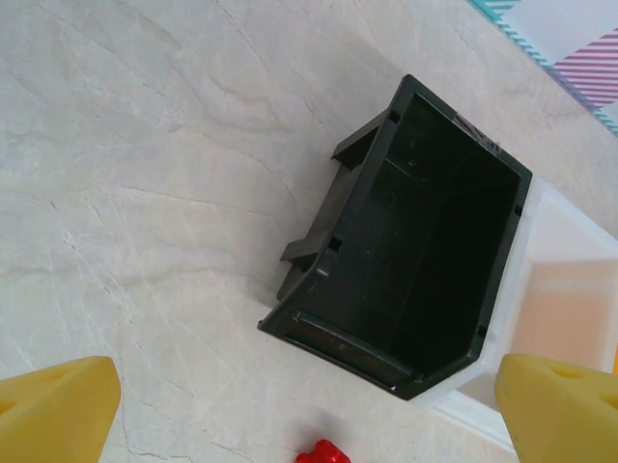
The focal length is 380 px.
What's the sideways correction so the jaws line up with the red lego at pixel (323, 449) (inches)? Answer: Estimate: 0.5 inches to the right.
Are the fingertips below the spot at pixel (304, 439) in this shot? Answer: No.
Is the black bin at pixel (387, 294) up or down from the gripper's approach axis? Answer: Move down.
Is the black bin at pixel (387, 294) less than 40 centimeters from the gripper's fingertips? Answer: yes
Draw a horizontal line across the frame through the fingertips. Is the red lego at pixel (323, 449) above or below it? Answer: In the frame, the red lego at pixel (323, 449) is below the fingertips.
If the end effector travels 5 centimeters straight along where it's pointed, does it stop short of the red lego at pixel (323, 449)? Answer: yes
